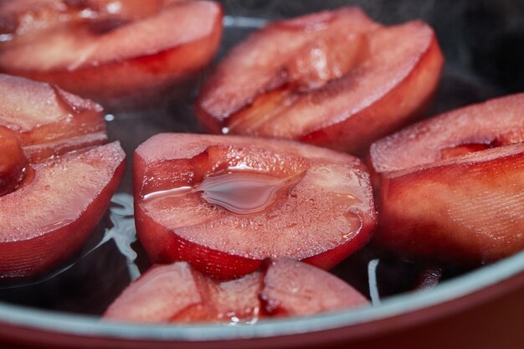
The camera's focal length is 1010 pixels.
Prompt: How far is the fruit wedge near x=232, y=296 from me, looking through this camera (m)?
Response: The camera is separated from the fruit wedge near x=232, y=296 by 0.240 metres.

